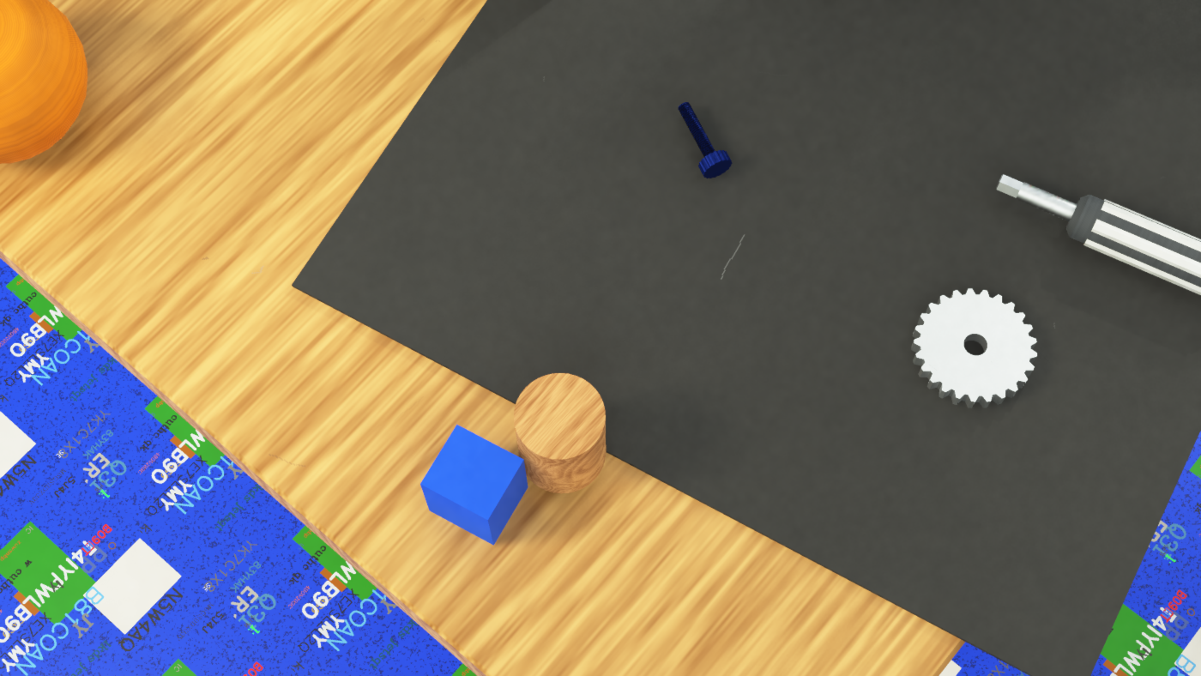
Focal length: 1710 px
The picture puts the gear located at (966, 368) at a depth of 737mm.
The distance between the lens and the bolt located at (712, 157) is 770mm.
The real-world distance between the block located at (474, 484) and the cylinder located at (561, 432) is approximately 41mm.
